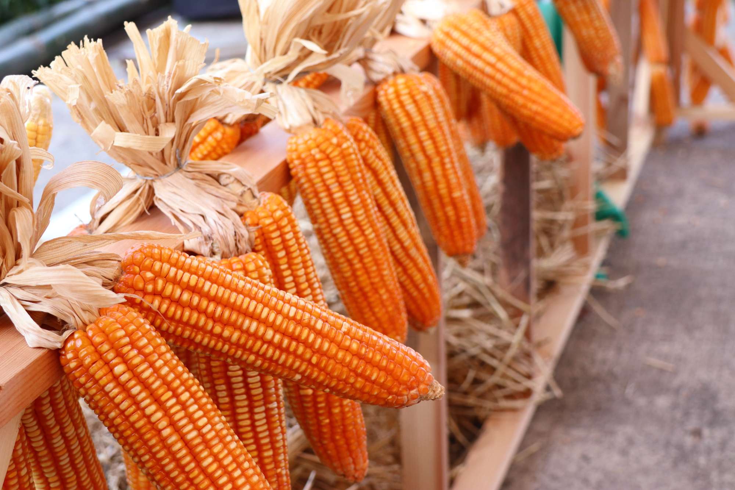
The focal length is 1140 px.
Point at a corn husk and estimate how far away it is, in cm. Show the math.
Position in the image: (160, 133)
Edges: (98, 40), (237, 252)
Apparent size = √((237 - 98)² + (252 - 40)²) = 254 px
Physical size ≈ 13.8 cm
Distance = focal length × physical size / apparent size = 1140 × 13.8 / 254 = 61.9 cm
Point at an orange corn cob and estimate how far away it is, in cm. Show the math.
Position in the image: (271, 329)
Edges: (123, 272), (441, 393)
Apparent size = √((441 - 123)² + (393 - 272)²) = 340 px
Physical size ≈ 17.2 cm
Distance = focal length × physical size / apparent size = 1140 × 17.2 / 340 = 57.7 cm
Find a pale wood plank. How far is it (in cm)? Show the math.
Position in the image: (585, 141)
Edges: (566, 29), (585, 254)
Apparent size = √((585 - 566)² + (254 - 29)²) = 226 px
Physical size ≈ 32.8 cm
Distance = focal length × physical size / apparent size = 1140 × 32.8 / 226 = 165.5 cm
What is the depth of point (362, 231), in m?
0.725
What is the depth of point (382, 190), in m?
0.775
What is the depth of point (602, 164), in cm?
203.1
